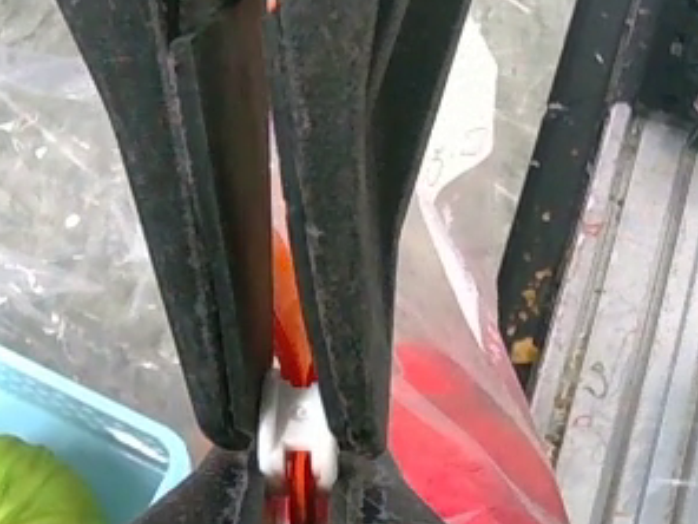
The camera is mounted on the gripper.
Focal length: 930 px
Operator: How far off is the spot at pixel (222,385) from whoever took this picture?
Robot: I'd estimate 4 inches.
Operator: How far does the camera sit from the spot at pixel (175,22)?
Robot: 3 inches, roughly.
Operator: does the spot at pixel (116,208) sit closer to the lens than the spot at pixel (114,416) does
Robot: No.
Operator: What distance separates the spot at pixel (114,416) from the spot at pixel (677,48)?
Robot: I'd say 14 inches.
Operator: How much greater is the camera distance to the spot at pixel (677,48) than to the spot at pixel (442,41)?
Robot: The spot at pixel (677,48) is 15 inches farther back.
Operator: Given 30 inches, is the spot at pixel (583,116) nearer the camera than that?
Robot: Yes.
